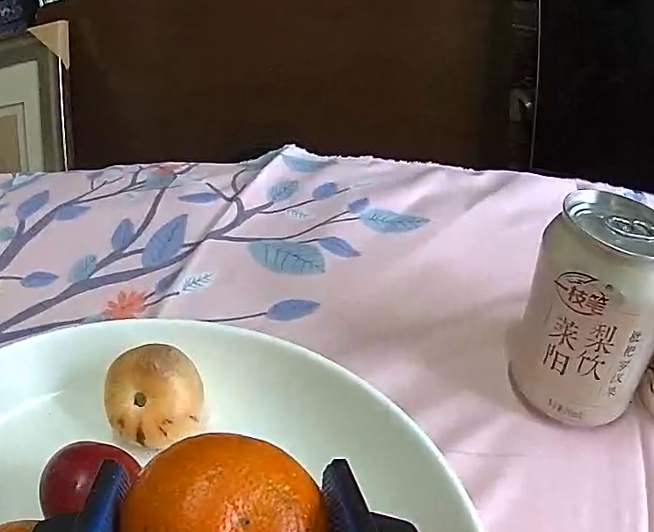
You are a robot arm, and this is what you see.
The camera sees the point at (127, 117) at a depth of 97.5 centimeters.
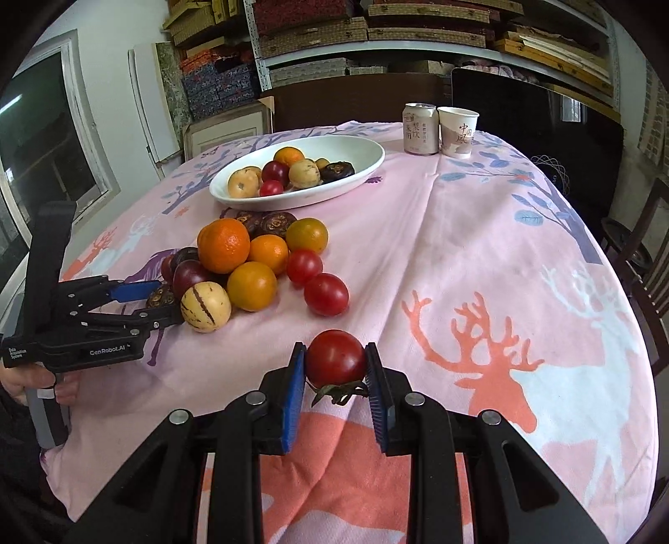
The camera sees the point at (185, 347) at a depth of 17.6 centimeters.
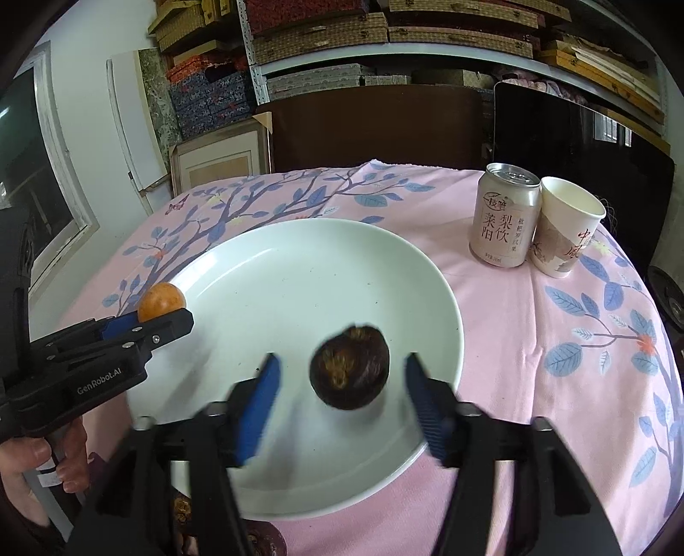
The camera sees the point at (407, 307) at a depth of 19.1 centimeters.
